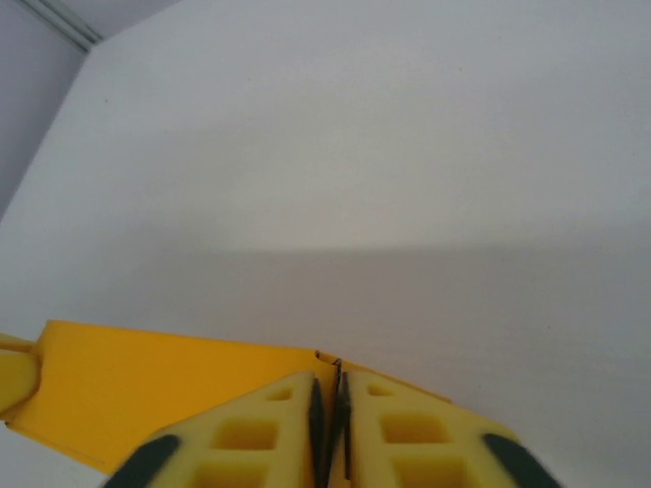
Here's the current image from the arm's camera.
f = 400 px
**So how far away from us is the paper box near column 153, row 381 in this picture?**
Around 0.129 meters.

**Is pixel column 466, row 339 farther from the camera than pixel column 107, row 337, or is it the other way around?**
Pixel column 466, row 339.

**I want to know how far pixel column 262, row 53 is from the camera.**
Around 0.369 meters.

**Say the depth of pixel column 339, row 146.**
Around 0.266 meters.

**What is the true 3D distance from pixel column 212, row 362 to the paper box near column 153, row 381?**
Around 0.024 meters.

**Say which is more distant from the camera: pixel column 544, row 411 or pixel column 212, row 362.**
Pixel column 544, row 411.

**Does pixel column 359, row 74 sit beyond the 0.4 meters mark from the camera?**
No.

